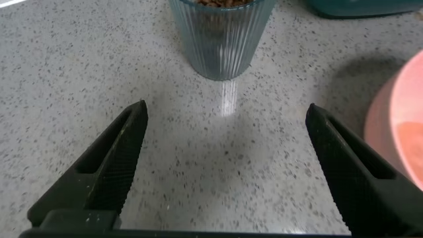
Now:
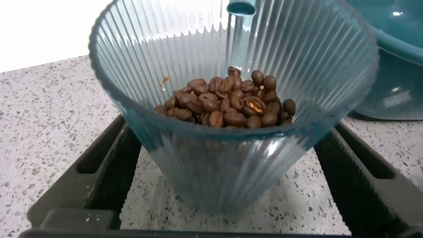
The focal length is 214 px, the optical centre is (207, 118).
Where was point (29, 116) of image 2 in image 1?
[94, 23]
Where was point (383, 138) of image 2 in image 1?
[337, 31]
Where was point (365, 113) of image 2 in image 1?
[327, 12]
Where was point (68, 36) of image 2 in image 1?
out of view
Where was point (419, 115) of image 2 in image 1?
[360, 11]
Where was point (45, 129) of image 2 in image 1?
[108, 31]
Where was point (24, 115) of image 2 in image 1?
[90, 22]
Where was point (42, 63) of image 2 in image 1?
out of view
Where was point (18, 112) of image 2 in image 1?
[85, 20]
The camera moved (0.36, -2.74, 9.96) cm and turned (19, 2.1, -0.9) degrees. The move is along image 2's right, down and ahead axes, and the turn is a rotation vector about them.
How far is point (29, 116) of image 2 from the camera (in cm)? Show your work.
In image 1: (94, 23)
Lens distortion: small
Without the rotation = (94, 23) rotated by (-19, -2.1, 0.9) degrees = (95, 97)
Parallax in x = 95 − 29 = 66 px
Pixels from centre = 95 − 207 = -112 px
Depth = (focal length × move right − pixels from centre × move ahead) / parallax = (214 × 0.36 − (-112) × 9.96) / 66 = (77.04 − (-1115.52)) / 66 = 1192.56 / 66 = 18.1 cm
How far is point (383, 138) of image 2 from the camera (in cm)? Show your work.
In image 1: (337, 31)
Lens distortion: small
Without the rotation = (337, 31) rotated by (-19, -2.1, 0.9) degrees = (319, 109)
Parallax in x = 319 − 383 = -64 px
Pixels from centre = 319 − 207 = 112 px
Depth = (focal length × move right − pixels from centre × move ahead) / parallax = (214 × 0.36 − 112 × 9.96) / (-64) = (77.04 − 1115.52) / (-64) = -1038.48 / (-64) = 16.2 cm
